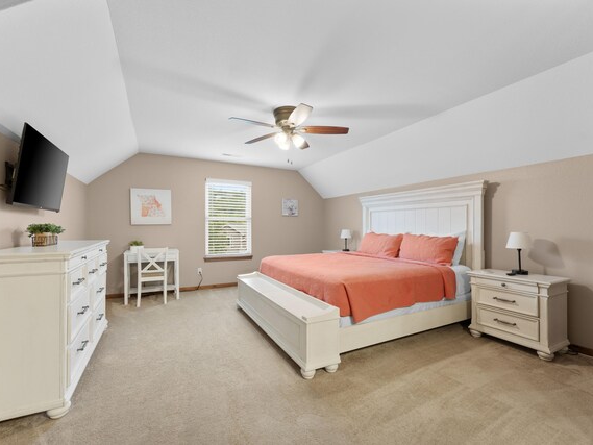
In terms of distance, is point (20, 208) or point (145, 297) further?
point (145, 297)

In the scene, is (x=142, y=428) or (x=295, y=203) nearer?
(x=142, y=428)

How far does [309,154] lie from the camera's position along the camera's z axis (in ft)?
15.8

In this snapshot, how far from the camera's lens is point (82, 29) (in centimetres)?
164

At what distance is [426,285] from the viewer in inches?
113

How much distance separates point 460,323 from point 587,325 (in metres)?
1.06

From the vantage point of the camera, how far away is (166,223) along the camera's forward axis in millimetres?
4826

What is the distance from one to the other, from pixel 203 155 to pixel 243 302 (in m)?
2.67

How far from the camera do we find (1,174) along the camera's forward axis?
1.99 meters

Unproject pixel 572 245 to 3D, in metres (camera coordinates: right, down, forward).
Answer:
(2.61, 0.22, 2.65)

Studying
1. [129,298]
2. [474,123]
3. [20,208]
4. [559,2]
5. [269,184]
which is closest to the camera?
[559,2]

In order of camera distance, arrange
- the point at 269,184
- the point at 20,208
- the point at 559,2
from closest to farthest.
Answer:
the point at 559,2
the point at 20,208
the point at 269,184

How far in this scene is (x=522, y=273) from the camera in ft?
9.10

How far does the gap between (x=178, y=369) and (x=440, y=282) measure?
2.66 metres

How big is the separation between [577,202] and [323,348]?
2.71m

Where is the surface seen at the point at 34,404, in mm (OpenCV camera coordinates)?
(-1549, 1079, 1638)

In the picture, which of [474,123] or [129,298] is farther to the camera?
[129,298]

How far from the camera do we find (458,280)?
3.15 meters

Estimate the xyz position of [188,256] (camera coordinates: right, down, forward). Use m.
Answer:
(-1.95, 0.62, 4.99)

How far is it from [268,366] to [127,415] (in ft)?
3.31

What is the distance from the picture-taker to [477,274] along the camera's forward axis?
9.65 ft

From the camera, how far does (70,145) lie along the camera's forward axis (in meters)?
2.84

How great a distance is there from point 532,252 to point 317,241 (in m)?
3.97
